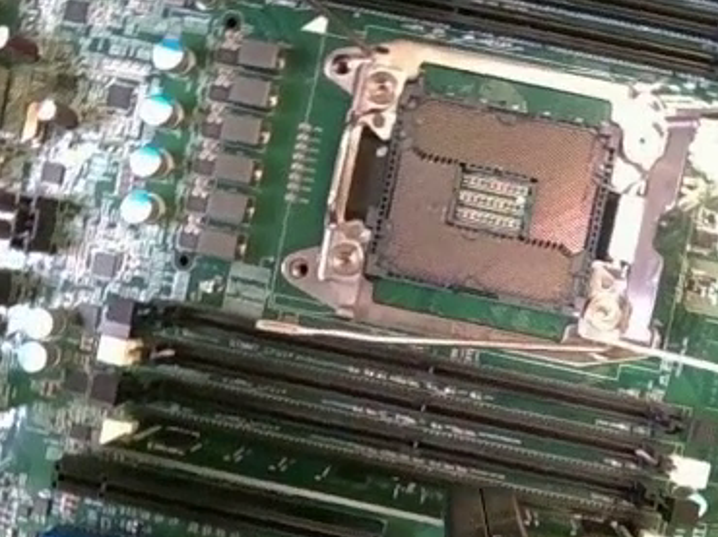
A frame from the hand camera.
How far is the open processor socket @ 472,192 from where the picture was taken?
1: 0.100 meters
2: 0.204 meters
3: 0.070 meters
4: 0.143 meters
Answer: 2: 0.204 meters
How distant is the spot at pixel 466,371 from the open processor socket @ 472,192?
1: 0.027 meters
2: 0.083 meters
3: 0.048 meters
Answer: 3: 0.048 meters
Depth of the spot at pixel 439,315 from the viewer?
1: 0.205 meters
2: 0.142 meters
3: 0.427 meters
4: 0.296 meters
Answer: 1: 0.205 meters
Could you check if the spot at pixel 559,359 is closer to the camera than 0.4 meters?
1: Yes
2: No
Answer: 1: Yes
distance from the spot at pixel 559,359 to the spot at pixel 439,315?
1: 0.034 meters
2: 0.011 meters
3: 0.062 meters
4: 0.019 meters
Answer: 1: 0.034 meters
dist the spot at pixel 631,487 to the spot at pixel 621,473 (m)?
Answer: 0.004 meters.
